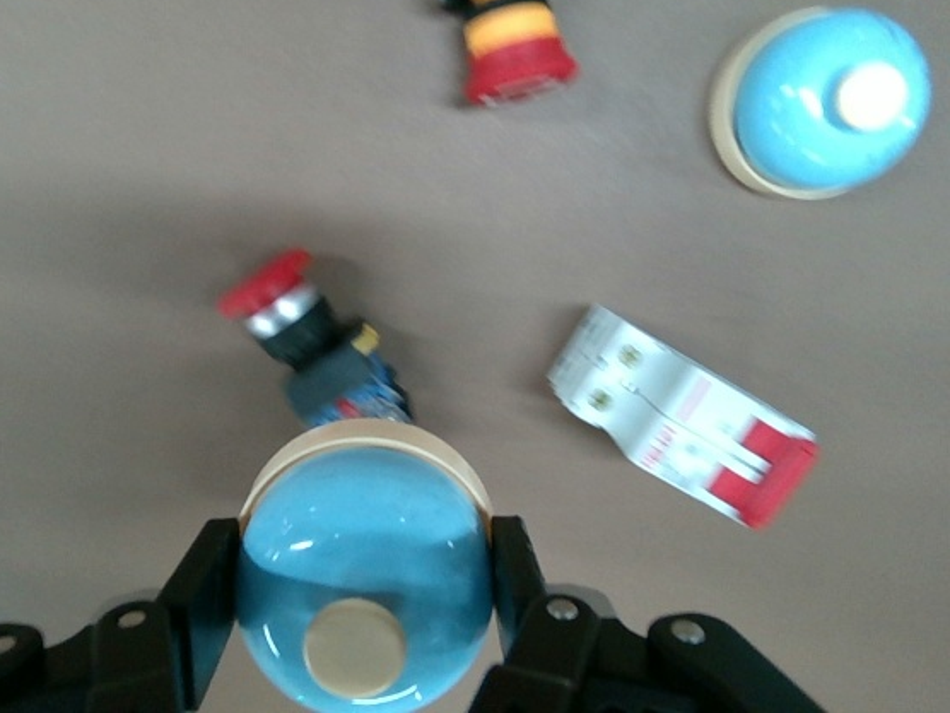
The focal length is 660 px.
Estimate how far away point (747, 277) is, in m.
0.256
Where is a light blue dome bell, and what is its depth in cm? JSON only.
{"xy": [822, 96], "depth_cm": 20.9}
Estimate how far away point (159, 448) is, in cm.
27.1
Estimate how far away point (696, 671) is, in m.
0.095
